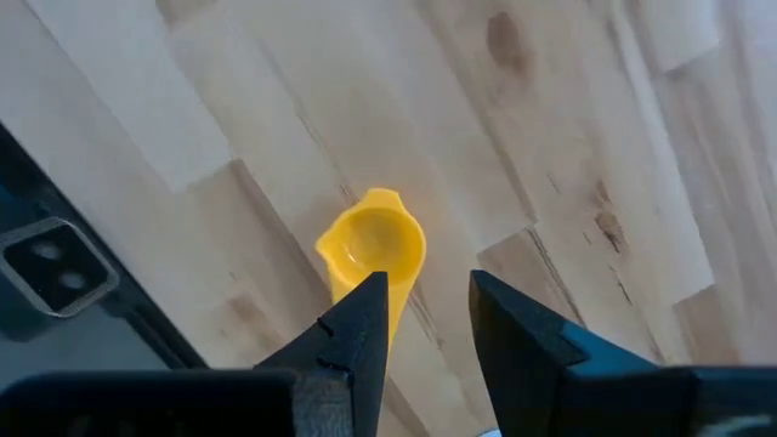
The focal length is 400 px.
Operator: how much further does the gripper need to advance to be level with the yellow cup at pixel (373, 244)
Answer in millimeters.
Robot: Roughly 107 millimeters.
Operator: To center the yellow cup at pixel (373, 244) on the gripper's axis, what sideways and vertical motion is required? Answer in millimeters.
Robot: Left: 23 millimeters, down: 36 millimeters.
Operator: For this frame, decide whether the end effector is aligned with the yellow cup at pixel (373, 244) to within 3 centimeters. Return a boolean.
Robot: False
